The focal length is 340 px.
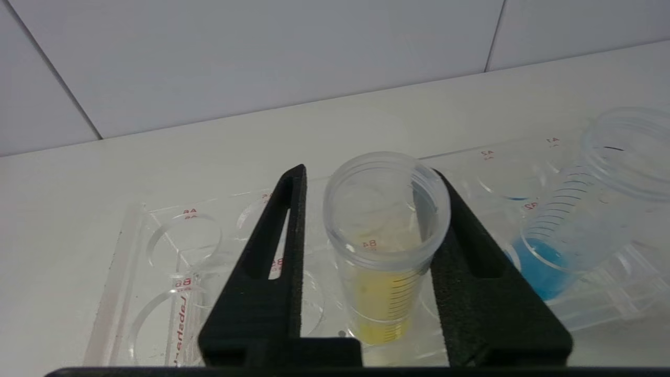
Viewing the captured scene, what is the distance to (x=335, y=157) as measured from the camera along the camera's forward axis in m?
0.28

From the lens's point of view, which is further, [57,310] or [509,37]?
[509,37]

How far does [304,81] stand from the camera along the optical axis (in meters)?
0.32

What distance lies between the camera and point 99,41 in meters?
0.27

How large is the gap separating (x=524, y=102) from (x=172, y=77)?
0.33 meters

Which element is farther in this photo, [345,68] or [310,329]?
[345,68]

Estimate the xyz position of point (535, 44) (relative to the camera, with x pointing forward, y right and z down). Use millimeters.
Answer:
(344, 209, -145)

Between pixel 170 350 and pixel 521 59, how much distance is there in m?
0.40

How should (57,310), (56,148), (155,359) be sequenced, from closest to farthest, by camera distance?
1. (155,359)
2. (57,310)
3. (56,148)

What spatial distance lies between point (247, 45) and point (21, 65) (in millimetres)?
177

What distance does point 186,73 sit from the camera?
0.30 meters

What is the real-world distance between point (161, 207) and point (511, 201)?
0.857 feet

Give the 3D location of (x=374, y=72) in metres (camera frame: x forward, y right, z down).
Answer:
(0.332, 0.042, -0.112)

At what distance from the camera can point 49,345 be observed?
19.1 cm

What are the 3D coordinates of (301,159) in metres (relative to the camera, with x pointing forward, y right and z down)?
(0.286, -0.026, -0.022)

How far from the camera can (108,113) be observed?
1.008 ft

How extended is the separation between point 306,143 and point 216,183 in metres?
0.08

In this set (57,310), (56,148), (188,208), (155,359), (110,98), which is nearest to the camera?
(155,359)

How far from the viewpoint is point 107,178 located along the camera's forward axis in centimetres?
28.6

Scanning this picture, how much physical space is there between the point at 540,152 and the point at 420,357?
7.86 inches

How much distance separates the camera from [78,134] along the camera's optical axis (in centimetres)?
31.6

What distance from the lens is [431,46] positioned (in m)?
0.32
